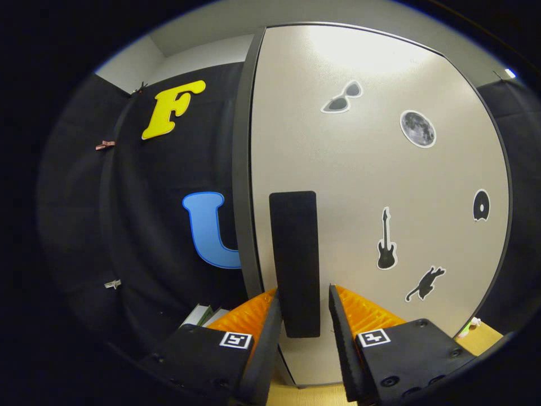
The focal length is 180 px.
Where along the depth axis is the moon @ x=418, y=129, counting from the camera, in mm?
122 millimeters
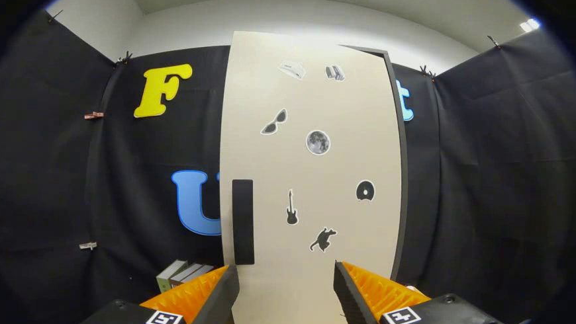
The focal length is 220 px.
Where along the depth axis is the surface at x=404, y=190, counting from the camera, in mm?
370 millimeters
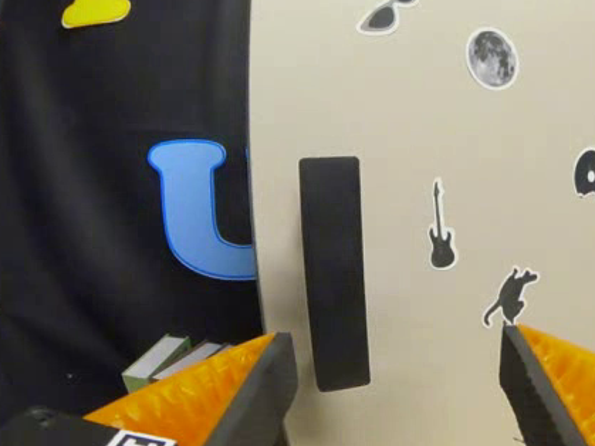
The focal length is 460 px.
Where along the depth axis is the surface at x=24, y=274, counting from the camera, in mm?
783 millimeters
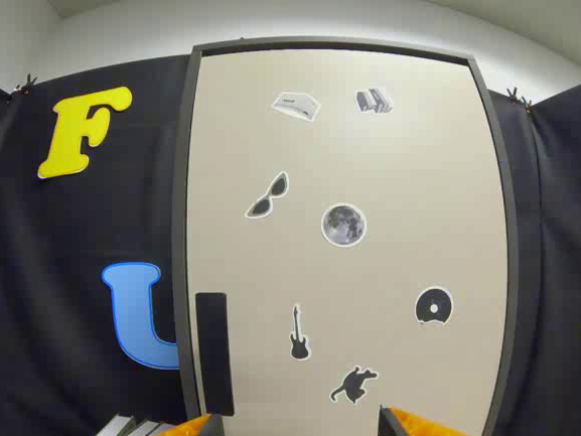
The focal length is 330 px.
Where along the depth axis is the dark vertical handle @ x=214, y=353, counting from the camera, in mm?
265 millimeters
